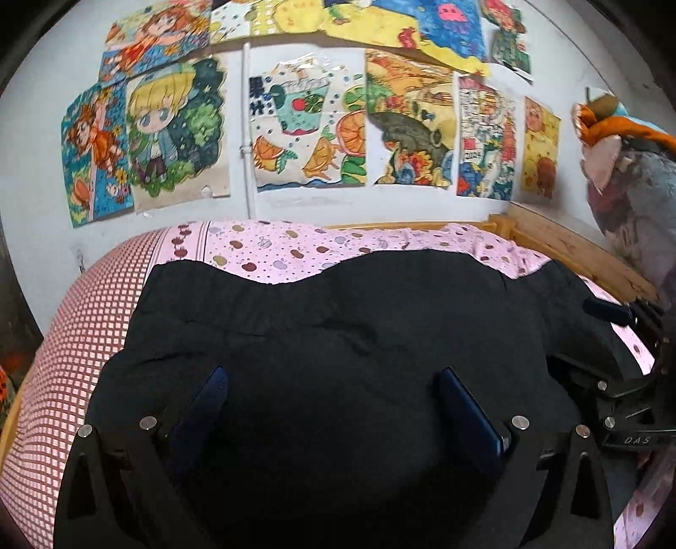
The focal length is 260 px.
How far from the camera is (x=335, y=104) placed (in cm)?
46.9

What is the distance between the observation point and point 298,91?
43.8cm

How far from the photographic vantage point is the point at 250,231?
0.383 metres

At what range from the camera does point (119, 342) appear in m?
0.188

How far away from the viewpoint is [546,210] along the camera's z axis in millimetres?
645

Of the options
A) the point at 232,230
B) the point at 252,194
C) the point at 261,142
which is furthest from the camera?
the point at 252,194

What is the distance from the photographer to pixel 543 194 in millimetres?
708

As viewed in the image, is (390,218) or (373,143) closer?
(373,143)

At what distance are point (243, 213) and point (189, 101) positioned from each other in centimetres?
30.6

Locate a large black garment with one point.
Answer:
(338, 330)

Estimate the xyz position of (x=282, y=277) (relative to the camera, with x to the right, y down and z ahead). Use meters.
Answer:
(-0.066, -0.020, 0.329)

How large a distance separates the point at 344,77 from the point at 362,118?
11.2cm

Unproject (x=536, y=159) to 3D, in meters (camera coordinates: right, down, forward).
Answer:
(0.729, -0.482, 0.629)

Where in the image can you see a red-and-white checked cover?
[85,338]

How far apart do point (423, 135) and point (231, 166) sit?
468 millimetres

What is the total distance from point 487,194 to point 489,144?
16.2 cm

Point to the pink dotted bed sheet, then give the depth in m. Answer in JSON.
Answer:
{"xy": [295, 249], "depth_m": 0.382}

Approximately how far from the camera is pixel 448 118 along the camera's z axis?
524mm

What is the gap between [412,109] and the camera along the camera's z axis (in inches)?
19.66

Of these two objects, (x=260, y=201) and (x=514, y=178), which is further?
(x=514, y=178)
